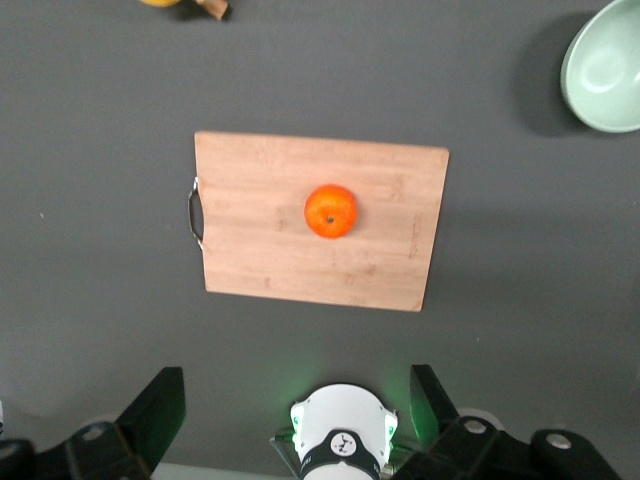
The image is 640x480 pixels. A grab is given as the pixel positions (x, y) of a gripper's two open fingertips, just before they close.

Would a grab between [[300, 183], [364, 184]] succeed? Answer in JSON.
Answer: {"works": false, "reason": "slips"}

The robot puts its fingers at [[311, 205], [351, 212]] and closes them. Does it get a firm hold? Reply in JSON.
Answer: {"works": false, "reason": "too_narrow"}

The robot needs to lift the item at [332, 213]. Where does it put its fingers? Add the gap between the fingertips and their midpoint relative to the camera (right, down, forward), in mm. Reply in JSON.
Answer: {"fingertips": [[298, 202], [363, 217]], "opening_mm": 86, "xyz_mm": [11, -44, 502]}

